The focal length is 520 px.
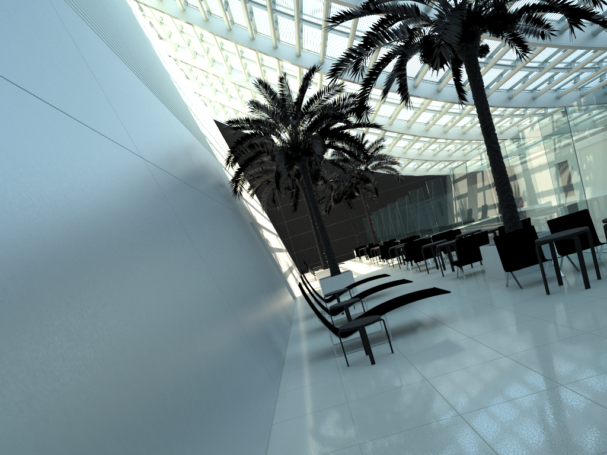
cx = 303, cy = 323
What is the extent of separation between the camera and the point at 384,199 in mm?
39499

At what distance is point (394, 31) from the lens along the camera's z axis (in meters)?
9.40

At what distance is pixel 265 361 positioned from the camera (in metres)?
6.73

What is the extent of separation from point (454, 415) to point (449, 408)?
18 cm

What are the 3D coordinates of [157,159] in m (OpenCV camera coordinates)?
(-2.01, -2.26, 7.12)

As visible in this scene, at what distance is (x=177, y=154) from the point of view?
938 cm

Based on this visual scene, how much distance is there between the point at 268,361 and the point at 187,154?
5.83 metres

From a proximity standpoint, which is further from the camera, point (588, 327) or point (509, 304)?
point (509, 304)

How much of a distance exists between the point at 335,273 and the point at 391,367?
32.3ft

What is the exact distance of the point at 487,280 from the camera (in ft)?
33.2

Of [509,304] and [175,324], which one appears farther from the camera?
[509,304]

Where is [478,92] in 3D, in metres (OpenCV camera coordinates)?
(3.24, -4.28, 9.56)

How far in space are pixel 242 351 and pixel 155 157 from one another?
3.18 meters

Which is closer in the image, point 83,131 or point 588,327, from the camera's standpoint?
point 83,131

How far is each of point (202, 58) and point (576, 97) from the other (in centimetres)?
1752

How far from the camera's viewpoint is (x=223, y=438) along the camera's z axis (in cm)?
366

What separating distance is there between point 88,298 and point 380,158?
93.0 feet

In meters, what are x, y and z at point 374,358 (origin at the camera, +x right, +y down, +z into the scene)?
(0.92, 0.45, 6.68)

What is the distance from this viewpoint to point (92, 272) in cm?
304

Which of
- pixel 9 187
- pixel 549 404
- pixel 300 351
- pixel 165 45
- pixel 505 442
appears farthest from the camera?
pixel 165 45

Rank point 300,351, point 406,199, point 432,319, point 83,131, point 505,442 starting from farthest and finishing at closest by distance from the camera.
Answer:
point 406,199 → point 300,351 → point 432,319 → point 83,131 → point 505,442

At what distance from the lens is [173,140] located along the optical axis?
998 cm

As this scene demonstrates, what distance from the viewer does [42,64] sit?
4.35 meters
